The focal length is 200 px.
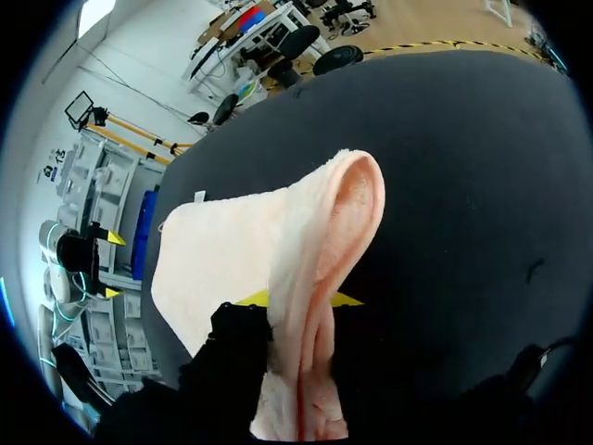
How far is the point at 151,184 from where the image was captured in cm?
150.1

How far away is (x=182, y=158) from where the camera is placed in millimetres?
458

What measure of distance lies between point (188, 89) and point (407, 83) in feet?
7.396

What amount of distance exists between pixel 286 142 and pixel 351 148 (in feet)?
0.254

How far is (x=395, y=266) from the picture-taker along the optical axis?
0.101 meters

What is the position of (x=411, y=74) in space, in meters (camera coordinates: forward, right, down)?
(0.116, 0.099, -0.130)

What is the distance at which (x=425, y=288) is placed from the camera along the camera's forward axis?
0.086 meters

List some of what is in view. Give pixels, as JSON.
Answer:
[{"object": "towel", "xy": [242, 251]}]

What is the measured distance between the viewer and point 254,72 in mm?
2008

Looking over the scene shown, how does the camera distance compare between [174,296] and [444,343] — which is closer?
[444,343]

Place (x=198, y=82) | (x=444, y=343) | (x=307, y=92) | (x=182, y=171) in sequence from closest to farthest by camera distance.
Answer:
(x=444, y=343) → (x=307, y=92) → (x=182, y=171) → (x=198, y=82)

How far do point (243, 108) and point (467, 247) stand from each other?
1985 mm

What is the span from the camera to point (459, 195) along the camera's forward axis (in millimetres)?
84

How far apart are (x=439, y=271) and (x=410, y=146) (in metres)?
0.082

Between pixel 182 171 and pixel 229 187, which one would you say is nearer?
pixel 229 187

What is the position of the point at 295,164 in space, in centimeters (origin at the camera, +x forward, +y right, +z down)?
(17.2, -0.5, -5.0)

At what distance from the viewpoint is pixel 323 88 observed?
0.590 feet

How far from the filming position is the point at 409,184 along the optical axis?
0.348ft
